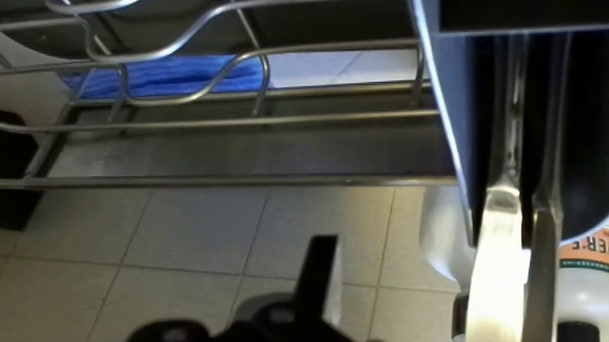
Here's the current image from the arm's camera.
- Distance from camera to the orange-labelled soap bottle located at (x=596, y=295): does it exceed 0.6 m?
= no
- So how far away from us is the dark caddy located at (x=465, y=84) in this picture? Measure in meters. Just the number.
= 0.181
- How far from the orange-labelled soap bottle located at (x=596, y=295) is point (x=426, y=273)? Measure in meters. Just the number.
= 0.128
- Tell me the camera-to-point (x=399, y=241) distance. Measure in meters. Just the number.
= 0.451
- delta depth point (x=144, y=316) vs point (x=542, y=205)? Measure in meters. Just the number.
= 0.272
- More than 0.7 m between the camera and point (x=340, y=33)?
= no
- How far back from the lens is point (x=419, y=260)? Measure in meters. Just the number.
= 0.437
